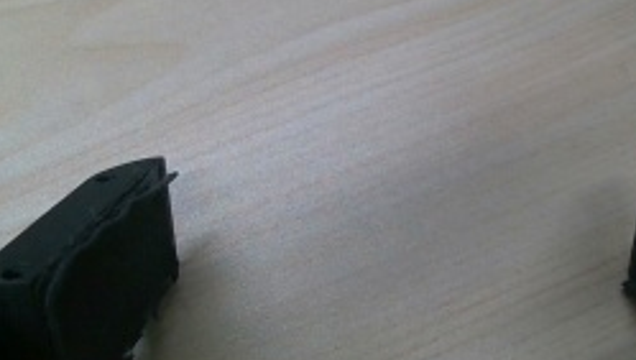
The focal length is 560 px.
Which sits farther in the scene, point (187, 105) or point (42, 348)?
point (187, 105)

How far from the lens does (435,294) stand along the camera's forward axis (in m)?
0.100

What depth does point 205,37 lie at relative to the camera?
13.0cm

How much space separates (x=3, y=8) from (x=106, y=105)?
41mm

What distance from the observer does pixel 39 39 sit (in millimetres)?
132

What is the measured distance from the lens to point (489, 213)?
10.7 cm

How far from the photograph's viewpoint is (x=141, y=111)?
12.2cm

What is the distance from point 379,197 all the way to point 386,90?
2.6cm

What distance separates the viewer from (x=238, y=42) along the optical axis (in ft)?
0.422

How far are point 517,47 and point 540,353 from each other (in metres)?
0.068

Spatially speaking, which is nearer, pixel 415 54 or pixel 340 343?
pixel 340 343

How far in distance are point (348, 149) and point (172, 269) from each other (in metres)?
0.041

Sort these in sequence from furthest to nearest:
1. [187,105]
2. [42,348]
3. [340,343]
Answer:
[187,105] → [340,343] → [42,348]

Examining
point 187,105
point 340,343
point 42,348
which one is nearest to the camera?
point 42,348

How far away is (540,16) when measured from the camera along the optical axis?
127 mm

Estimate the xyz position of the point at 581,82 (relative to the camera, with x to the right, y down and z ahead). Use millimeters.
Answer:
(58, -22, 118)

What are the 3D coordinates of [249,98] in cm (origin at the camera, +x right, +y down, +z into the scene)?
(-1.5, -1.8, 12.2)

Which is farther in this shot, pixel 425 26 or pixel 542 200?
pixel 425 26

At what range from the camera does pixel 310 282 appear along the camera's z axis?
103 millimetres

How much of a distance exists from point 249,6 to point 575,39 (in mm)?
78

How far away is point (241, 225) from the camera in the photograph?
0.357 feet

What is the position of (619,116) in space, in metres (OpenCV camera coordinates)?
(0.065, -0.014, 0.114)
